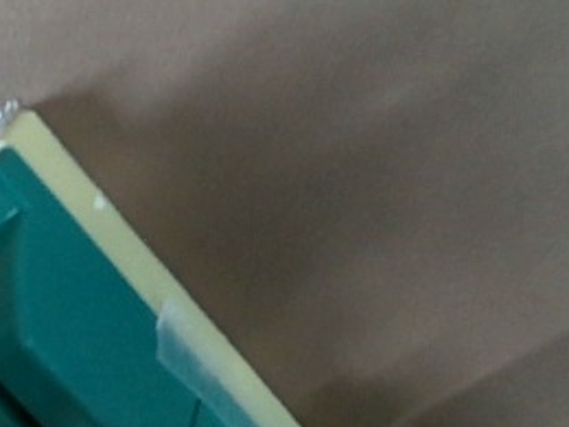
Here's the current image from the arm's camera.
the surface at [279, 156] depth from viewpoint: 14.5cm
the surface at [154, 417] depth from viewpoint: 12.7cm
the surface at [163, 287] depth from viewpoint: 14.7cm
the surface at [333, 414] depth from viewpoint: 16.8cm
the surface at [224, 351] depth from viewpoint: 15.5cm
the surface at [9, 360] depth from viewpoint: 11.1cm
